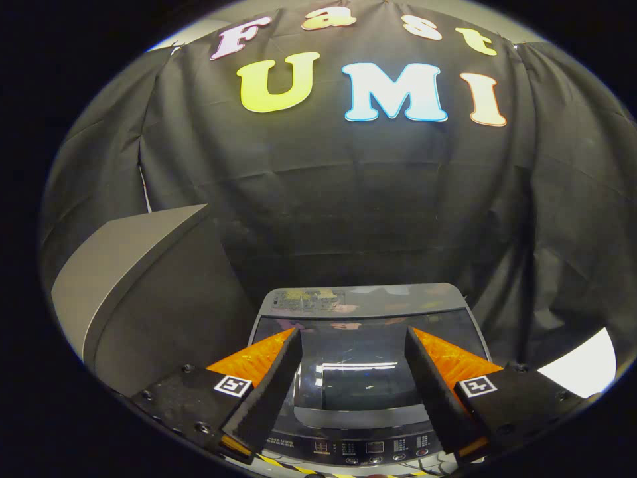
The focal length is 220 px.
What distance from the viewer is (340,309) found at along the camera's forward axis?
13.75 inches

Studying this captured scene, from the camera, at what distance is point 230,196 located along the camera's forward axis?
0.808 meters

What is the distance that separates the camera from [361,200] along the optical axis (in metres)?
0.765

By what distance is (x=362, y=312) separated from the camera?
336mm

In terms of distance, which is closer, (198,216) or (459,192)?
(198,216)

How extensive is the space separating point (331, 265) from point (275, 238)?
269 millimetres

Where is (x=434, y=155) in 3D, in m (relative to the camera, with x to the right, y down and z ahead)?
(0.394, -0.348, 0.636)

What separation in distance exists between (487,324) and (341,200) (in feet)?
3.315

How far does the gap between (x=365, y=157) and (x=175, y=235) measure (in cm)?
65.4

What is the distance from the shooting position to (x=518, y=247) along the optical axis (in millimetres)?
674

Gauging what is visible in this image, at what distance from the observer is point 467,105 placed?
1.634 ft

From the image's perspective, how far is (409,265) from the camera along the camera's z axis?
0.865 meters

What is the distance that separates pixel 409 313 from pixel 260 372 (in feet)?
0.970

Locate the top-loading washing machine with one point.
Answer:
[363,358]

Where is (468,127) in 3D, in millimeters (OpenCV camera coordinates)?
(513, -484, 551)

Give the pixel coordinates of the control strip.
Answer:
(360,449)

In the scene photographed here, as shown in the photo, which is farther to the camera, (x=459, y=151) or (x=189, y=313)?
(x=459, y=151)

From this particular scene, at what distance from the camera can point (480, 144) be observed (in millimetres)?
572

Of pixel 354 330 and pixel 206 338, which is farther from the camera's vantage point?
pixel 354 330
